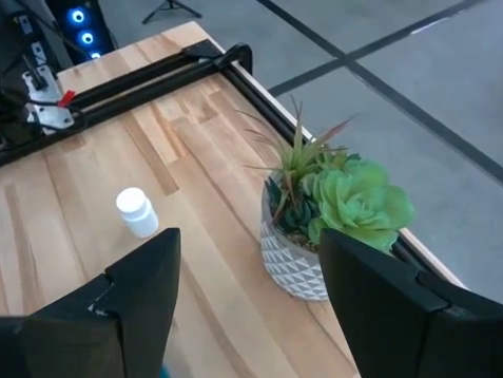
Input: How far does the arm still need to advance before the fingertips are even with the plant pot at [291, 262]? Roughly is fine.
Output: Estimated 19 cm.
Input: Gripper frame: the plant pot's up/down offset from the tool axis? Roughly is fine.
Output: Moving 13 cm down aligns it.
Input: Exercise: find the lateral displacement from the fingertips to the plant pot. Roughly is fine.
Output: Around 5 cm right.
